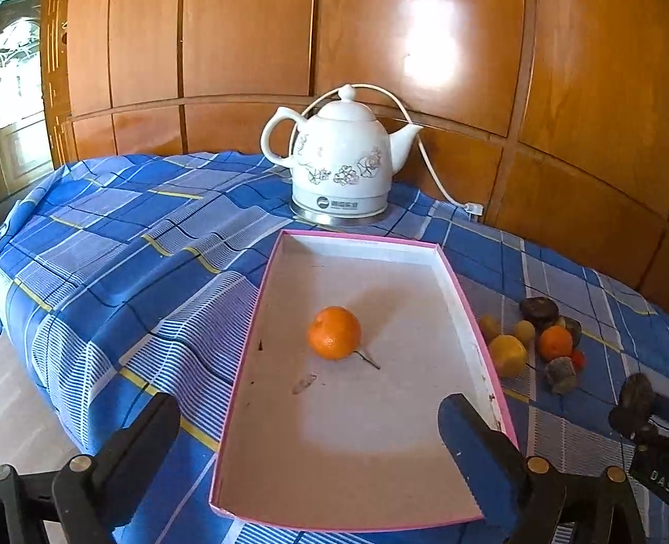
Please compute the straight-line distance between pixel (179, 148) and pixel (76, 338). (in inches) 28.3 inches
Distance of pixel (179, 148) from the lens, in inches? 31.1 inches
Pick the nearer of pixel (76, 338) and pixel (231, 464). pixel (231, 464)
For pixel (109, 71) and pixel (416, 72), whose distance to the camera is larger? pixel (109, 71)
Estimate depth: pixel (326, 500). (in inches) 6.3 inches
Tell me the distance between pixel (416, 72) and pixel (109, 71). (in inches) 38.1 inches
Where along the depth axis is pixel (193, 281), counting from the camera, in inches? 12.7 inches
